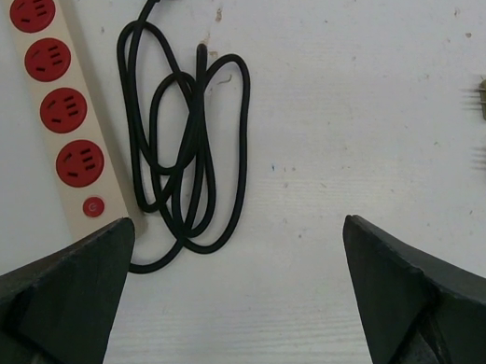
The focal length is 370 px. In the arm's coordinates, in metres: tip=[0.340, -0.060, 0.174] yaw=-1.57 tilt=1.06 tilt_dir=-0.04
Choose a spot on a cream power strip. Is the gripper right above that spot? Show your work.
Cream power strip: at (90, 194)
Where the gripper would land: (231, 233)
Gap right in the image ≈ -0.106 m
Gap up in the image ≈ 0.026 m
Image right, in the arm's axes = (cos(yaw), sin(yaw)) = (cos(-1.57), sin(-1.57)) = (0.001, -1.000)
Image up, in the arm's axes = (-sin(yaw), cos(yaw)) = (1.000, 0.001)
Move = gap right × image right + gap up × image up = -0.106 × (0.001, -1.000) + 0.026 × (1.000, 0.001) = (0.026, 0.106) m
New position = tip + move = (0.340, -0.060) + (0.026, 0.106) = (0.366, 0.046) m
Distance to move = √(0.026² + 0.106²) = 0.109 m
Lined up (within 0.02 m)? 0.109 ≥ 0.02, so no
